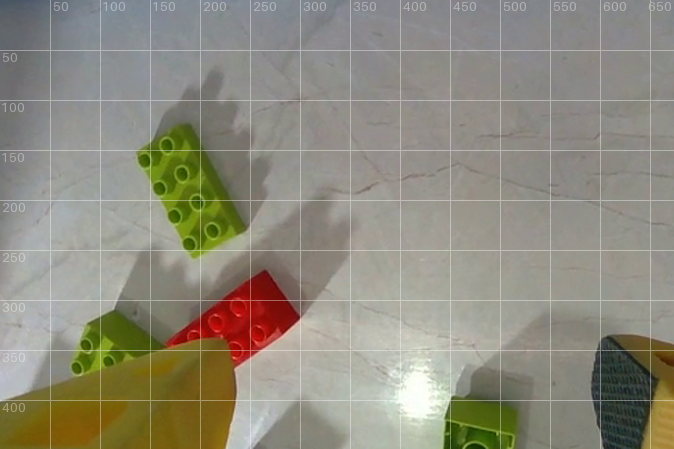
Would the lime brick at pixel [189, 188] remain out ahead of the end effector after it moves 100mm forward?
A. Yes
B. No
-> A. Yes
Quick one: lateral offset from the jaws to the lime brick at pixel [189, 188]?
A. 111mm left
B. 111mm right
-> A. 111mm left
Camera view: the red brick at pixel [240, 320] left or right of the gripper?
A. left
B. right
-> A. left
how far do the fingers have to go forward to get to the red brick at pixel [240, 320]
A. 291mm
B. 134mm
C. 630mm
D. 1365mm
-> B. 134mm
